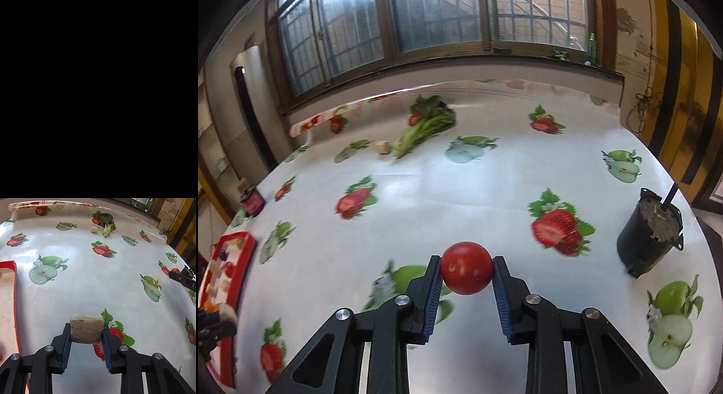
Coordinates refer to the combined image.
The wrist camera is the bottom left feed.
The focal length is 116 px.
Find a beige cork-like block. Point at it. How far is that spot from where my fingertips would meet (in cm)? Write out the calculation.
Where the fingertips would meet: pixel (85, 326), depth ≈ 13.1 cm
Beige cork-like block: pixel (87, 328), depth ≈ 10.5 cm
Ahead = object depth - fingertip depth = 10.5 - 13.1 = -2.6 cm
Right of the fingertips ≈ 0.1 cm
Down from the fingertips ≈ -0.5 cm
Total distance = √(ahead² + right² + down²) = √((-2.6)² + 0.1² + (-0.5)²) = 2.6 cm
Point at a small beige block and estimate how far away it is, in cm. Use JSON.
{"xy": [94, 229], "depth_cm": 37.5}
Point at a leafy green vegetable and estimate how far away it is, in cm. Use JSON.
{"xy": [107, 222], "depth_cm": 41.6}
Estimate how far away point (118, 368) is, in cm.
6.6
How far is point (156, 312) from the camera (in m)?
0.23
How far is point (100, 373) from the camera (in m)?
0.14
